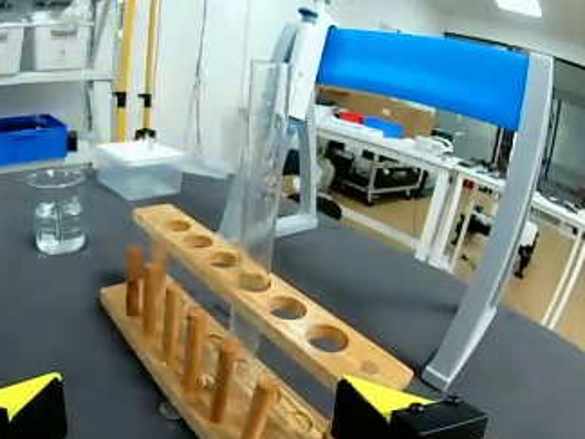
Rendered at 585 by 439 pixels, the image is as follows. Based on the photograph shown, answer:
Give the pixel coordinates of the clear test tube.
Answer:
(253, 186)

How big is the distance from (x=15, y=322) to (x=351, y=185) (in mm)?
3322

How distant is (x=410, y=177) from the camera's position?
3800 mm

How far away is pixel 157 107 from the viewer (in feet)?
7.884

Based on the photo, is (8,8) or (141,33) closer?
(8,8)

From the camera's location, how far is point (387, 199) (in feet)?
12.216

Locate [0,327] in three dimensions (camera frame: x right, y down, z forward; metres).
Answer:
(-0.234, 0.088, 0.235)

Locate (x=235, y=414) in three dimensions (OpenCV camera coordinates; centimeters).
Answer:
(-3.0, 11.8, 20.7)

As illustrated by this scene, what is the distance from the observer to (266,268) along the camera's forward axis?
0.215 metres

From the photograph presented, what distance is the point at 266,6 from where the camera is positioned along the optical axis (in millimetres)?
2790

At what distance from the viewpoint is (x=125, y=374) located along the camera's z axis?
0.762ft

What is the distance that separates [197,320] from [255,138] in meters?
0.102

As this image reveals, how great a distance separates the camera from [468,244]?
3026mm

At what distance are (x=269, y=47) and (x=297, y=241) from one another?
112.37 inches

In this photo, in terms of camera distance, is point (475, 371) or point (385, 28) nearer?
point (475, 371)

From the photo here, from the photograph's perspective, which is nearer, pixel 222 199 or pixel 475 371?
pixel 475 371

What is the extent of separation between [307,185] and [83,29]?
1504mm

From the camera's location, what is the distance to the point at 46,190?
0.328 metres
